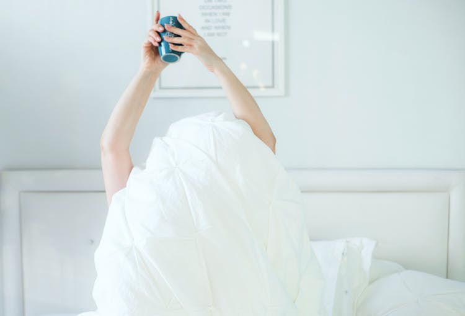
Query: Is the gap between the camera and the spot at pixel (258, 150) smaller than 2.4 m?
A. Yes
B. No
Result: A.
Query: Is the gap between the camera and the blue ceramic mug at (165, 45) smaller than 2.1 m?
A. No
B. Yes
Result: B.
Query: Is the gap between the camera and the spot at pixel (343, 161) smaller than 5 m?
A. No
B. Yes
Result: B.
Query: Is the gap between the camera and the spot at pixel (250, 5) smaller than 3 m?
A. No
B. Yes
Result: B.
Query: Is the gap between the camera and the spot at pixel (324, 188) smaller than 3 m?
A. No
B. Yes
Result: B.
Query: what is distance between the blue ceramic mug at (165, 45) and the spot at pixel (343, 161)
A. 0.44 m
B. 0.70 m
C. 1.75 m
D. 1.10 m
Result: B.
